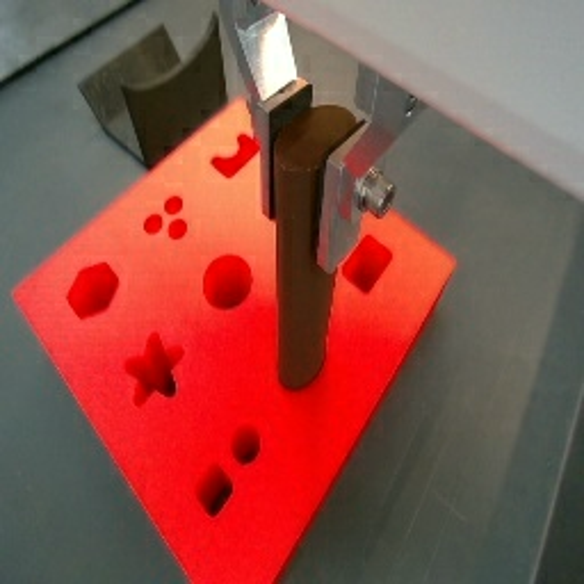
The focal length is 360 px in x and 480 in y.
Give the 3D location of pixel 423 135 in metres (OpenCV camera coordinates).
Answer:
(0.153, -0.132, 0.393)

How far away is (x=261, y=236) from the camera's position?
0.270m

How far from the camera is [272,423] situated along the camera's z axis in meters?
0.211

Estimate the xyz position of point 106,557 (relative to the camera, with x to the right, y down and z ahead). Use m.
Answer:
(-0.113, 0.125, 0.224)

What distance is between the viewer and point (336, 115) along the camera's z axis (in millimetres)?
132

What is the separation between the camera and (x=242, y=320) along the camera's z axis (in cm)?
23.9

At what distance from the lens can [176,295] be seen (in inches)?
9.76

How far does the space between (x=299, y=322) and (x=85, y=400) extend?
141 millimetres

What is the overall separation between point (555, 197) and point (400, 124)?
0.353 meters

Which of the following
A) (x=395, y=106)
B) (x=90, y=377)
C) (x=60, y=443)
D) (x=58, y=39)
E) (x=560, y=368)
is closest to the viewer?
(x=395, y=106)

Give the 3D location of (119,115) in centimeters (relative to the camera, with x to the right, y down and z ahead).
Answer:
(-18.7, -15.2, 40.0)

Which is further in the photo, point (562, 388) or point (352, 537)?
point (562, 388)

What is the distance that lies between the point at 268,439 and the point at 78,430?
0.150 meters

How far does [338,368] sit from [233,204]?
130 mm

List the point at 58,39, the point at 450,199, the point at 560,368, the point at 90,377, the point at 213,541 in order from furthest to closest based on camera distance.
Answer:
the point at 58,39, the point at 450,199, the point at 560,368, the point at 90,377, the point at 213,541

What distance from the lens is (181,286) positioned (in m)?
0.251

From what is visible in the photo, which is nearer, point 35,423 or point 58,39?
point 35,423

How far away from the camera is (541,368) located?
276 mm

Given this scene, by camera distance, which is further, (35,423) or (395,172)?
(395,172)

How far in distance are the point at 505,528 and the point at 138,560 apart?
0.236 metres

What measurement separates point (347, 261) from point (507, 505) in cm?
16.3

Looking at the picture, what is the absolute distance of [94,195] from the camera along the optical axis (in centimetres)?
35.7

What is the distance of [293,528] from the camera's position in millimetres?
187
